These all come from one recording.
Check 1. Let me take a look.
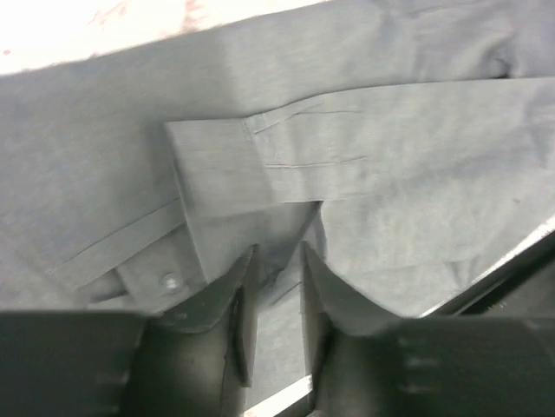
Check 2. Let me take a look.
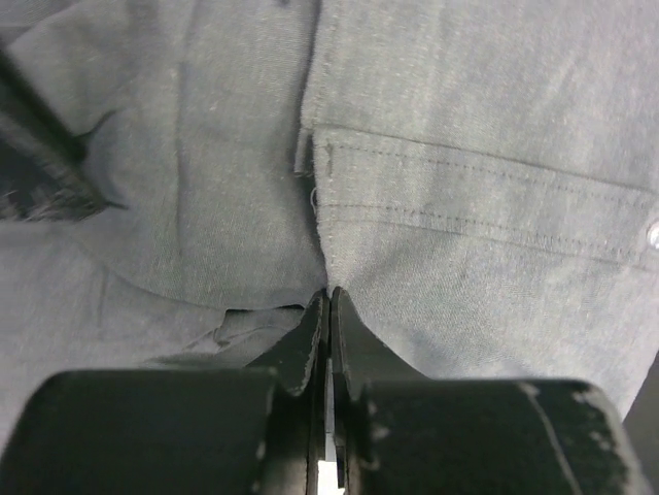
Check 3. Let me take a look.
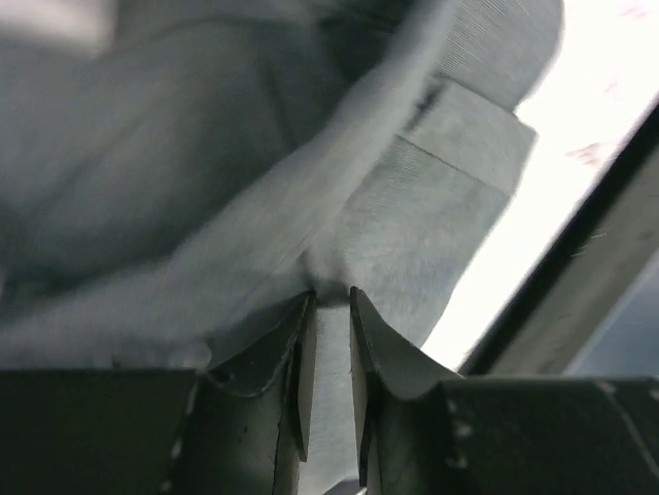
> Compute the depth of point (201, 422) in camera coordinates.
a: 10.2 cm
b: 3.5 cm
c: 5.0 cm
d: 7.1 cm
b
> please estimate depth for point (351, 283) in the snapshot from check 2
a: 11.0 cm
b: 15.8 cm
b
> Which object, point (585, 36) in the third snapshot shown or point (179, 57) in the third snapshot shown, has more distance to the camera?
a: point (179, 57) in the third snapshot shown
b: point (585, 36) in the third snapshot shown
b
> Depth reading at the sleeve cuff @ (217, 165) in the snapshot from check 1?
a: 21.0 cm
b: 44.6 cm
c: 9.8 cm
a
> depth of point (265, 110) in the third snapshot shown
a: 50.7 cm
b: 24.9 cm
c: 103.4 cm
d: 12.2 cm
d
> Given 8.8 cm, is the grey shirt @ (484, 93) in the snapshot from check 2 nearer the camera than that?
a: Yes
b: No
b
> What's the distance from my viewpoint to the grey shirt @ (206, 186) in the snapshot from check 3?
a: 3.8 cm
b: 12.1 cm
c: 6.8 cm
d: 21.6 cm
b
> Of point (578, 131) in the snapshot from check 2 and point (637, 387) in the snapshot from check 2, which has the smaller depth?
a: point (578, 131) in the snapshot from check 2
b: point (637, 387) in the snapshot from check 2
a
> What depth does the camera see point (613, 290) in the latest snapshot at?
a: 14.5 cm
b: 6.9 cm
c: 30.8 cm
c
